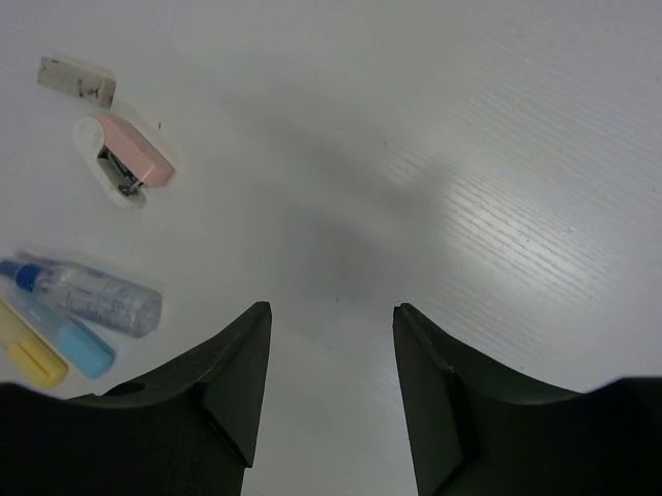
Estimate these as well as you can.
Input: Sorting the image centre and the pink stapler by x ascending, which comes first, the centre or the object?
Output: the object
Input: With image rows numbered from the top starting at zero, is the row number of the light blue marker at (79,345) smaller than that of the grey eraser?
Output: no
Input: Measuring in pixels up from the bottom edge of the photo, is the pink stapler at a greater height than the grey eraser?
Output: no
